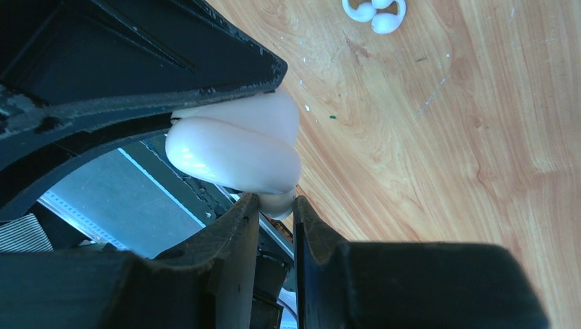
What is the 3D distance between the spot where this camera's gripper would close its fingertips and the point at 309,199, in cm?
22.1

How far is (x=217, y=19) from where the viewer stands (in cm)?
10.8

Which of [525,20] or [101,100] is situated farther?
[525,20]

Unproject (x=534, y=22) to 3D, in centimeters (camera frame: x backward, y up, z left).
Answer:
(-18.1, 8.7, -15.3)

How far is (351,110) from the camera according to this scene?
0.864 feet

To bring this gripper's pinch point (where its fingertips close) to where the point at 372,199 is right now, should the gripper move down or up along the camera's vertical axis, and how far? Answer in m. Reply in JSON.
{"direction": "down", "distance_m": 0.023}

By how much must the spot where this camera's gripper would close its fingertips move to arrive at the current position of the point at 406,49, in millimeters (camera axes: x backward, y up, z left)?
(-65, 101, -93)

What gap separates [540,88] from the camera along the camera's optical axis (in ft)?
0.667

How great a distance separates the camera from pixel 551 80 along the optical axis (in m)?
0.198

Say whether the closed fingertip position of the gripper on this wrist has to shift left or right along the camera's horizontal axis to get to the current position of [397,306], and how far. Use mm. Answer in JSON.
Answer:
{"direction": "right", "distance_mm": 17}

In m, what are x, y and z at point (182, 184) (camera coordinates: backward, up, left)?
(-0.431, -0.031, 0.154)

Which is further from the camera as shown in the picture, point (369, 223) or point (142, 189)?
point (142, 189)

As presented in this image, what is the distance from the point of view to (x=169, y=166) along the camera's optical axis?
0.412 meters

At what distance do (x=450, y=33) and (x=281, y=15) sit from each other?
121mm

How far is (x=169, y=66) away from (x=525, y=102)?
24.2 cm

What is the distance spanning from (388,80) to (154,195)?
0.413 metres

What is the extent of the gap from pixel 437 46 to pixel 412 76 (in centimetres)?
2.7

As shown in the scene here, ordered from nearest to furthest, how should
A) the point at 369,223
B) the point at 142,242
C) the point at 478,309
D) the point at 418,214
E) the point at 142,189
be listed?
the point at 478,309
the point at 418,214
the point at 369,223
the point at 142,189
the point at 142,242

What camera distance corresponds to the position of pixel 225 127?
0.103 m

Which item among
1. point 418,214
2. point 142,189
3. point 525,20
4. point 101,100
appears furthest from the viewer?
point 142,189

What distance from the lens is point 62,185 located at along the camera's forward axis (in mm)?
587

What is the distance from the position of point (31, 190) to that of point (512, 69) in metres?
0.280

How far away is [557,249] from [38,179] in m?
0.420

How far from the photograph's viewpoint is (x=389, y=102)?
246 millimetres

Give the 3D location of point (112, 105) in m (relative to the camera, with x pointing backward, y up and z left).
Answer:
(-0.089, 0.018, 0.054)

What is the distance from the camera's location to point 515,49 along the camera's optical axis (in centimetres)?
19.3

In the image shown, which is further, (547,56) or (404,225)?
(404,225)
